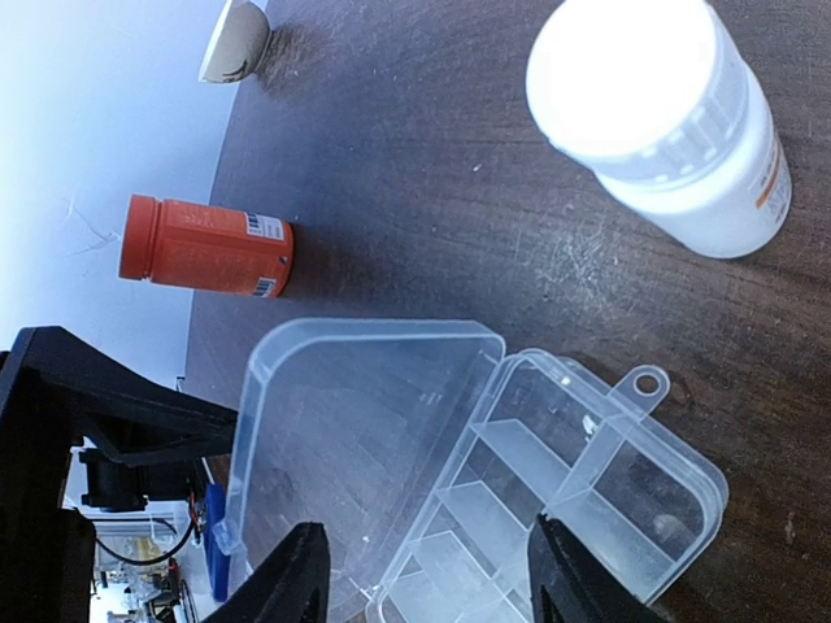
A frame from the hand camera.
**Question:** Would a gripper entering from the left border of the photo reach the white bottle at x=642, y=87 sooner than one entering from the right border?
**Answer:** no

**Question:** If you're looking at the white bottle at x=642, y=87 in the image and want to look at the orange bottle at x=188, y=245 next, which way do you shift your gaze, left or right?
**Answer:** left

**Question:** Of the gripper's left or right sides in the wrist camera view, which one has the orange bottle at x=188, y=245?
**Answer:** left

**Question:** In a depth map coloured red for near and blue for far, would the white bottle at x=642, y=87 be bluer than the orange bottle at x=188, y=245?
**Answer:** no

